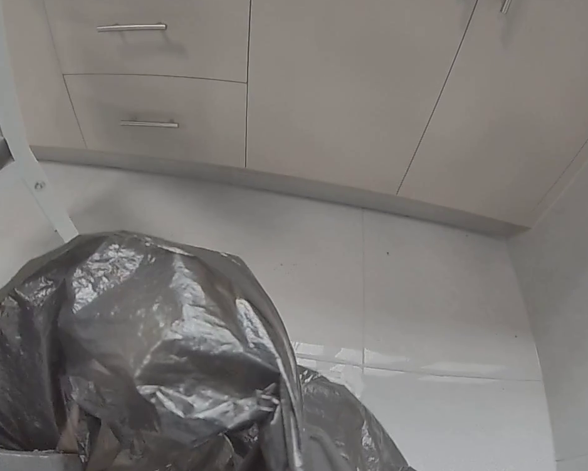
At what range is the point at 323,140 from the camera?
70.2cm

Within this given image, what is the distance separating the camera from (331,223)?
859 millimetres

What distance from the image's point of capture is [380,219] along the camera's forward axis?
0.894 metres

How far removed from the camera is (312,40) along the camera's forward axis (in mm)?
540

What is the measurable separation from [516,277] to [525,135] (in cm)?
42.4

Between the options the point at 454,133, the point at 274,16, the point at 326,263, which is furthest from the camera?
the point at 326,263

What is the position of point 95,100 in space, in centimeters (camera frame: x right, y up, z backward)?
(-47.4, 33.2, -67.6)

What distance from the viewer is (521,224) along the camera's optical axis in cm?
77.9

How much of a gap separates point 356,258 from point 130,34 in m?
0.710

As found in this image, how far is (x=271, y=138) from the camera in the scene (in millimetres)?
715

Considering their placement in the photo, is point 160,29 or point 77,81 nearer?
point 160,29

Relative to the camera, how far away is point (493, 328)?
70.5 centimetres

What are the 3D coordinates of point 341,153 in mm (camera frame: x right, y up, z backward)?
(107, 184, -721)

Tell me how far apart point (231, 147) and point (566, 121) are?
0.745 meters

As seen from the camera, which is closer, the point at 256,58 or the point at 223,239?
the point at 256,58

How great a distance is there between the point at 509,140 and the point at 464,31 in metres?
0.258

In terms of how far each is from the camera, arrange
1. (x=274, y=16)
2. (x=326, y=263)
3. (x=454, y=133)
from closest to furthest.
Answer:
(x=274, y=16), (x=454, y=133), (x=326, y=263)

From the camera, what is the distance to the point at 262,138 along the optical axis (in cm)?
71.8

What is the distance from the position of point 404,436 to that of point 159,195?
0.833m

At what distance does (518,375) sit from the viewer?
62.9cm

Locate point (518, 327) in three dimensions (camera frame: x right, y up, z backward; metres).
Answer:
(0.580, -0.227, -0.714)

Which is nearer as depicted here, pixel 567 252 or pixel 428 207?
pixel 567 252

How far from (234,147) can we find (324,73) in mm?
273
